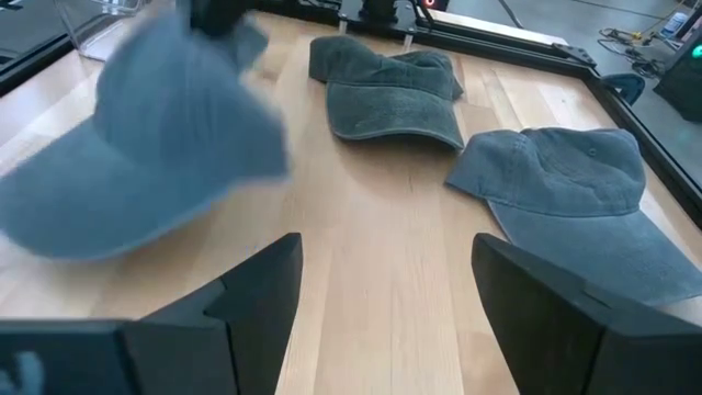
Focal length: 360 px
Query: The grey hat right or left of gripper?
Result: left
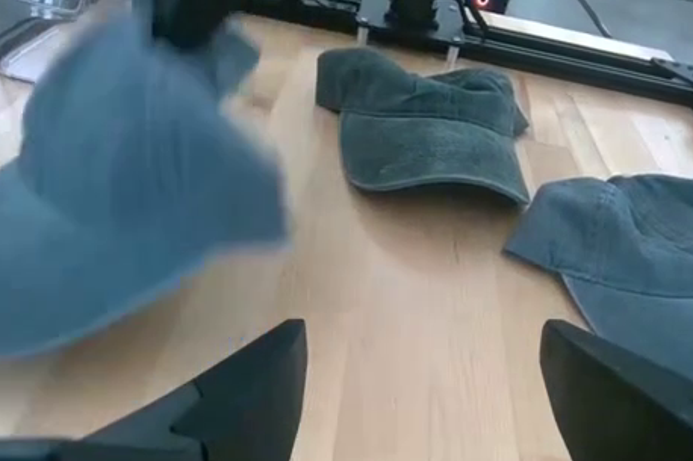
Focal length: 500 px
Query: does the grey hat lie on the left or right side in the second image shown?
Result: left
